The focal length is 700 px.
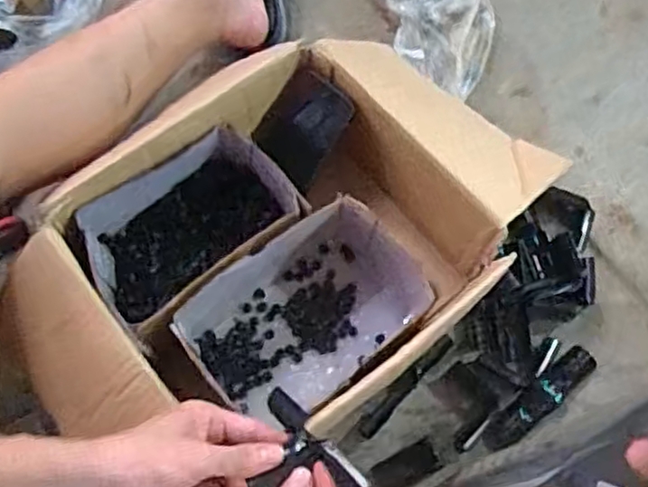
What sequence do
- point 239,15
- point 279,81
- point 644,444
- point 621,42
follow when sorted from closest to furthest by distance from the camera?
point 644,444 < point 279,81 < point 239,15 < point 621,42

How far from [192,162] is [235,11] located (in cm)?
20.1

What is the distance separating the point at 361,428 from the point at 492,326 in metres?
0.176

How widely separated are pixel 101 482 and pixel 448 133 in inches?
17.36

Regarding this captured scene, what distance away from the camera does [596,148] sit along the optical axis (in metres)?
0.831

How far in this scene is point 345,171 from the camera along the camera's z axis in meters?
0.760

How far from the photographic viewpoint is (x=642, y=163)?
82.0 centimetres

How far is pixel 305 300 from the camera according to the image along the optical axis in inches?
28.76

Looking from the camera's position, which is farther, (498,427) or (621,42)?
(621,42)

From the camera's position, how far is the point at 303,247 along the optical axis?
0.734 metres

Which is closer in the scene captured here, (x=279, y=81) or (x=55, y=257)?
(x=55, y=257)

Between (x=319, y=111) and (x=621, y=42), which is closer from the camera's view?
(x=319, y=111)

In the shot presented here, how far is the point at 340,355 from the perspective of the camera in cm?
71.7

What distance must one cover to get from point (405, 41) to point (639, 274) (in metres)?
0.383

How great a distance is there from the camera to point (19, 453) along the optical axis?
1.491 feet

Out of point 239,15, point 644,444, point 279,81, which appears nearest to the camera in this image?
point 644,444

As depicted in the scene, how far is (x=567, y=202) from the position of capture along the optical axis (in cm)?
77.3

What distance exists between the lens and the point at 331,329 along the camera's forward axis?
2.379 ft

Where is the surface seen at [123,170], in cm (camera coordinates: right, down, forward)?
(-18.9, -6.8, 66.3)

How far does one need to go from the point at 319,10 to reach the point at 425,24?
0.136 meters

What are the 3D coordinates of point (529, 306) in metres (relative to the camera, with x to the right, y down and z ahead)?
(0.217, 0.067, 0.744)

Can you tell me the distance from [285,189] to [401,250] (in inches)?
5.15

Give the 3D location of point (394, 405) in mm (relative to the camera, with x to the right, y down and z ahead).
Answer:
(71, 162, 708)
